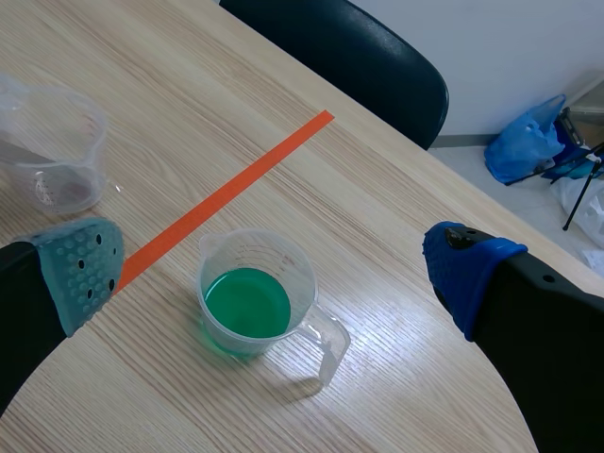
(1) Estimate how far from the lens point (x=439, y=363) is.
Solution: 15.2 inches
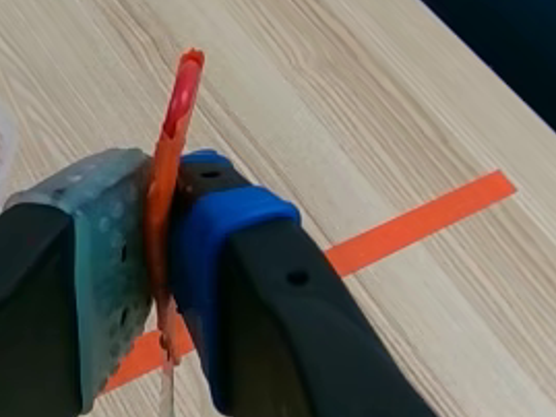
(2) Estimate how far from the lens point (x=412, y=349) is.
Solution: 18.0 inches
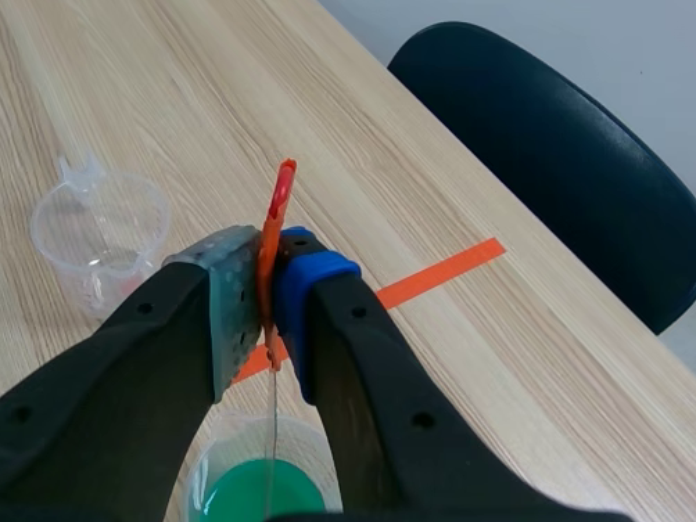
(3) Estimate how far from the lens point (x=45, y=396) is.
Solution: 2.6 inches
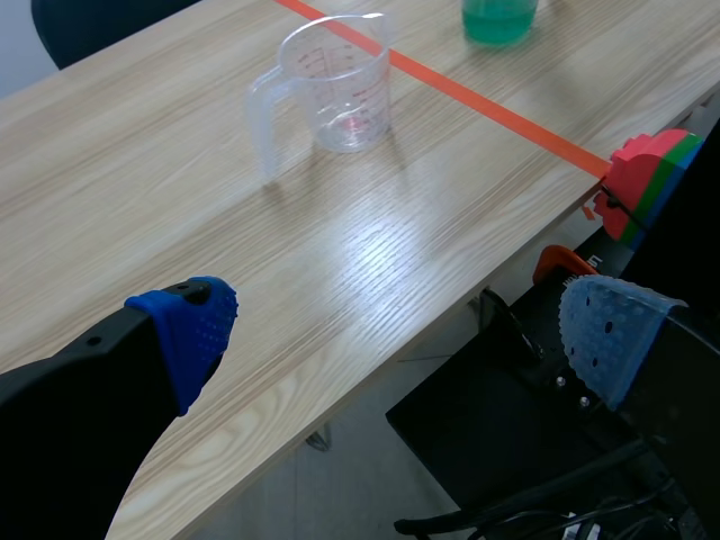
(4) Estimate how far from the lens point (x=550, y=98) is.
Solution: 16.0 inches
